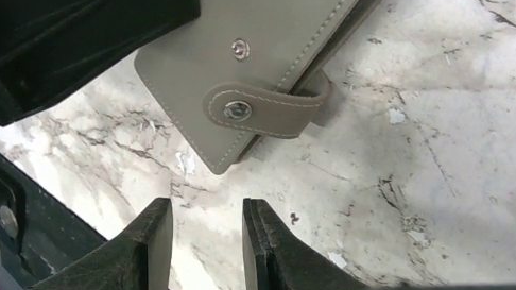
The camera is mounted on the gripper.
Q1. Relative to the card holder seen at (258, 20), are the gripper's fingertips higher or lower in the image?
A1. lower

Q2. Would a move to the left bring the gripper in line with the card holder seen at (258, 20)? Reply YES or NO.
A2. NO

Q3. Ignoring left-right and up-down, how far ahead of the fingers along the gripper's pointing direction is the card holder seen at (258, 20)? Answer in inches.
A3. ~2.5in

